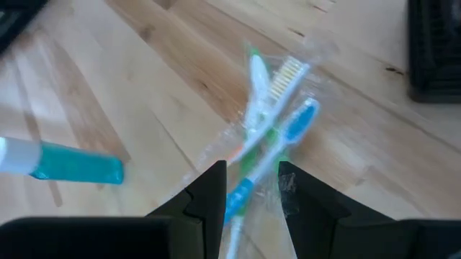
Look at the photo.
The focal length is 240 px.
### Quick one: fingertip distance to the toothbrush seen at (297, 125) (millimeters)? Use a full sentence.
The gap between the jaw tips and the toothbrush seen at (297, 125) is about 57 mm.

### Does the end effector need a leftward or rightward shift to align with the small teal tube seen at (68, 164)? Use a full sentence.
Relative to my fingers, the small teal tube seen at (68, 164) is on my left.

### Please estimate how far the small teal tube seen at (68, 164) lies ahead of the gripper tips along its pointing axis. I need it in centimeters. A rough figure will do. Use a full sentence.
Depth-wise, along the approach, the small teal tube seen at (68, 164) lies in front of the fingers by 6 cm.

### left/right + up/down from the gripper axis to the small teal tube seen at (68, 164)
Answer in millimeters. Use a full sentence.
The sideways and vertical offset from the gripper's axis to the small teal tube seen at (68, 164) is 132 mm to the left and 29 mm down.

